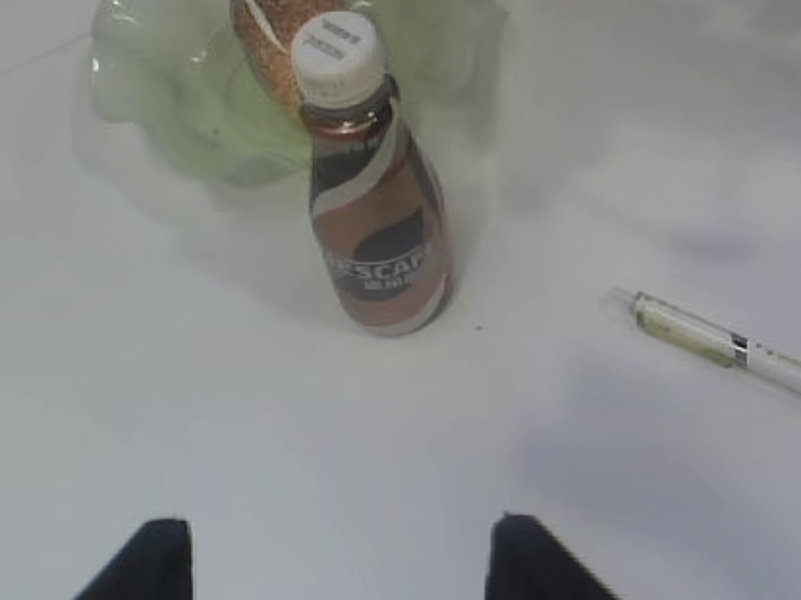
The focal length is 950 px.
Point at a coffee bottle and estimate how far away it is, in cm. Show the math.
Position in the image: (377, 193)
Opposite edges: (310, 180), (429, 166)
Span in the image = √((429 - 310)² + (180 - 166)²) = 120 px
Physical span ≈ 4.9 cm
Distance = focal length × physical span / span in the image = 950 × 4.9 / 120 = 38.8 cm
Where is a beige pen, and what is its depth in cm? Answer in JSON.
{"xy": [659, 319], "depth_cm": 42.3}
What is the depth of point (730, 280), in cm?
43.4
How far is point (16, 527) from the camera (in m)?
0.450
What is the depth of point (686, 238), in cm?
44.9
